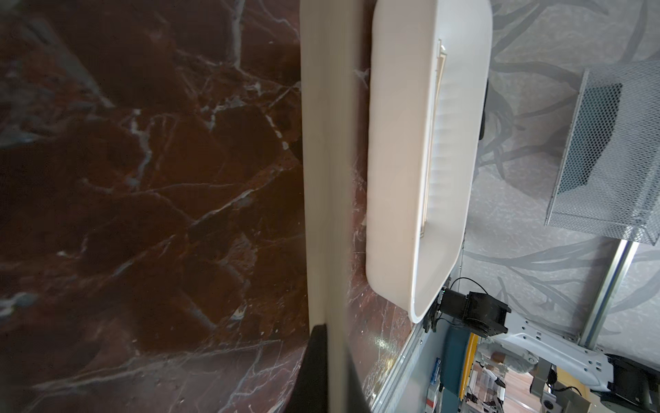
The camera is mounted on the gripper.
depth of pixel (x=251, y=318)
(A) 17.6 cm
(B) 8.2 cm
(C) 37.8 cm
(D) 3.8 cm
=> A
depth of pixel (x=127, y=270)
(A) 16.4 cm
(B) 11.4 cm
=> B
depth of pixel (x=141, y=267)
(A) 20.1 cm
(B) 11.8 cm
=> B
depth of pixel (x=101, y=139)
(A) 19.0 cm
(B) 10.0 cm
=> B
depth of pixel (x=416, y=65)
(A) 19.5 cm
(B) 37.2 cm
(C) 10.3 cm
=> A
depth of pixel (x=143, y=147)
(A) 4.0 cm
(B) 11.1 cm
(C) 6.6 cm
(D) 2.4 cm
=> B
